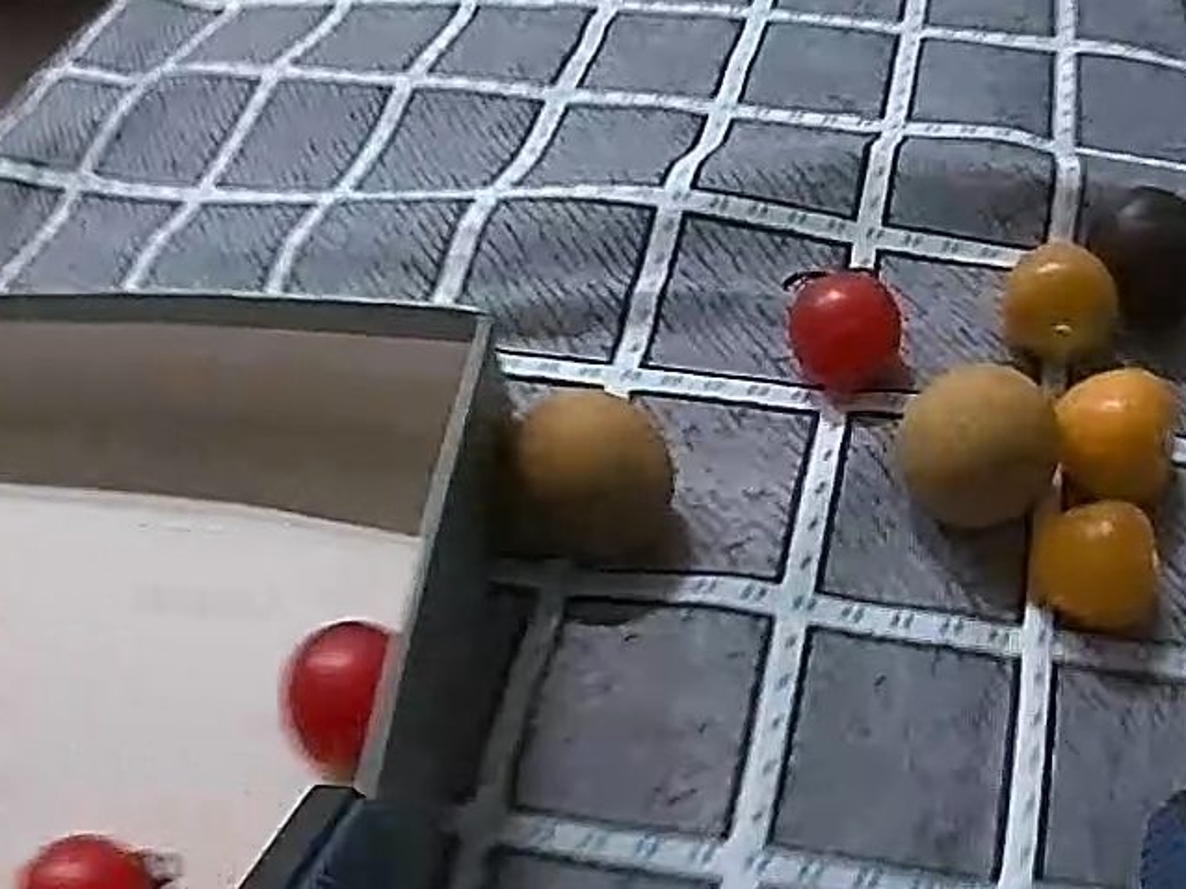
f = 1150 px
- If the brown round longan were slid straight toward the red tomato at 848,326, would it move right or left across the image?
= right
- If the red tomato at 848,326 and the brown round longan got mixed up and traded places, where would the brown round longan sit relative to the red tomato at 848,326 afterward, right or left?
= right
- A scanner reads this picture one horizontal line at a time, beginning with the bottom line. Which of the brown round longan or the red tomato at 848,326 does it reach first?
= the brown round longan
